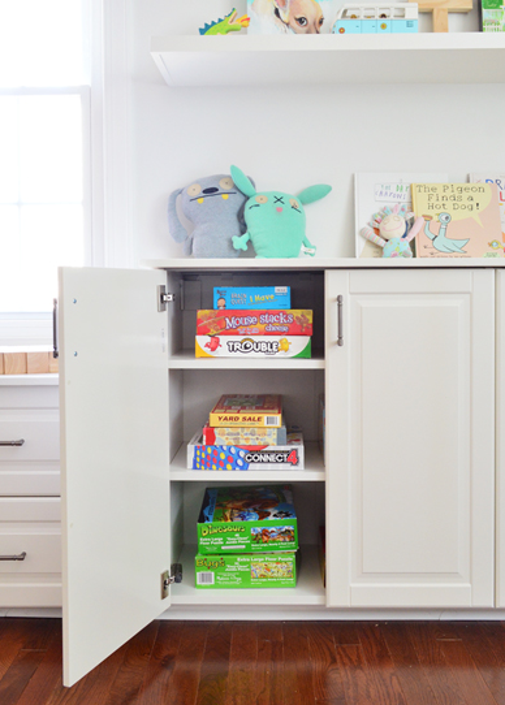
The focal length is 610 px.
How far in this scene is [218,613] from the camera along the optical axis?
1745mm

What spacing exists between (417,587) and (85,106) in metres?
1.82

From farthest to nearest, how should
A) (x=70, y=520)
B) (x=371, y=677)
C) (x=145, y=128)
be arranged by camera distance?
(x=145, y=128) > (x=371, y=677) > (x=70, y=520)

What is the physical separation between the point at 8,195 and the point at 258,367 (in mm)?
1170

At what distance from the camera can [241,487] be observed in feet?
6.58

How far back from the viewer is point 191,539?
6.76ft

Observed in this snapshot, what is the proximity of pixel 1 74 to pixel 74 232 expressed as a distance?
59cm

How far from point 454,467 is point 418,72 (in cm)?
120

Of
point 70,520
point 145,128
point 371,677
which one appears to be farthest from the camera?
point 145,128

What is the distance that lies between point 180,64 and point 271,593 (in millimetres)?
1541

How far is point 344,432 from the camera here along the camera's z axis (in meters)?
1.61

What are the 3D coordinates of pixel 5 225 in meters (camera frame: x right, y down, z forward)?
(-0.88, -0.45, 2.14)

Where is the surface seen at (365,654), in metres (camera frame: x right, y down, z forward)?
(0.29, 0.78, 1.58)

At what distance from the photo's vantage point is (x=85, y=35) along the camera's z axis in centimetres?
204

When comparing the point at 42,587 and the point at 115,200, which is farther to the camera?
the point at 115,200

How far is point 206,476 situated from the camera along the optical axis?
165 centimetres

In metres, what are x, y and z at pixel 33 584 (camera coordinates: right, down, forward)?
(-0.61, 0.64, 1.68)

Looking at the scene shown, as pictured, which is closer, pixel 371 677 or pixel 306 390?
pixel 371 677

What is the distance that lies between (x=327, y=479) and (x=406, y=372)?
0.35m

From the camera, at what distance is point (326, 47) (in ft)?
5.61

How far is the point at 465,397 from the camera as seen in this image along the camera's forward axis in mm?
1601

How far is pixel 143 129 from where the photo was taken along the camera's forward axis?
2.00 meters

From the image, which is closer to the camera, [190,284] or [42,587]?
[42,587]
